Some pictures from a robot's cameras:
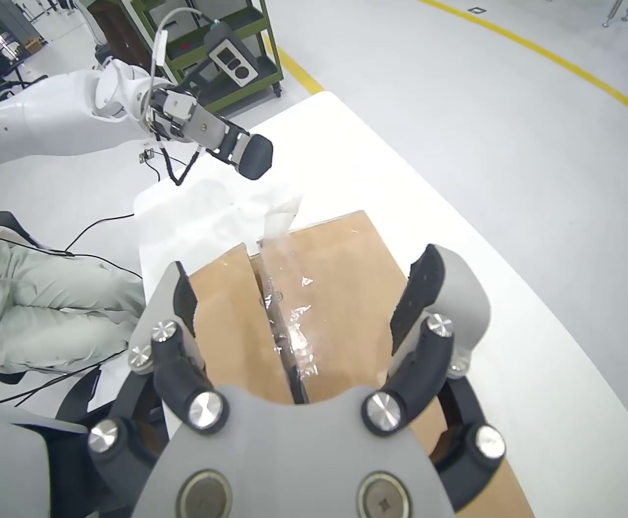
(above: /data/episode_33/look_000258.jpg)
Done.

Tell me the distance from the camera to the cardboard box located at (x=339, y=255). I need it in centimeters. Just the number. 23.6
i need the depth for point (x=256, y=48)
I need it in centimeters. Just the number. 158.7
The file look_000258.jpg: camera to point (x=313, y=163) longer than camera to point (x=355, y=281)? yes
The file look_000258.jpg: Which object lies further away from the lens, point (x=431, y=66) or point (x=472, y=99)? point (x=431, y=66)
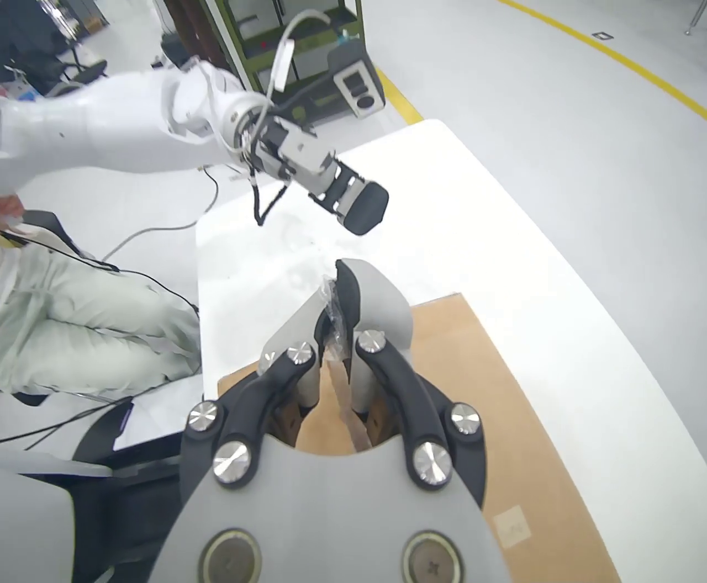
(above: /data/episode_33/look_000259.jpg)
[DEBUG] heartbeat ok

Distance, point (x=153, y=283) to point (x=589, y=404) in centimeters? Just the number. 100.6
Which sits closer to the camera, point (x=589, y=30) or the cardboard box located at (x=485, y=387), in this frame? cardboard box located at (x=485, y=387)
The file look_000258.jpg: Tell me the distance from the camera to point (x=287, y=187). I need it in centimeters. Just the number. 50.1
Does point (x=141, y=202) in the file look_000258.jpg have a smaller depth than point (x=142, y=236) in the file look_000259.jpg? yes
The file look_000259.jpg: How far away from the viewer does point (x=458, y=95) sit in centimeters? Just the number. 155.9
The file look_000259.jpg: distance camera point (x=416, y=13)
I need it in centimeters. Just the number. 222.7
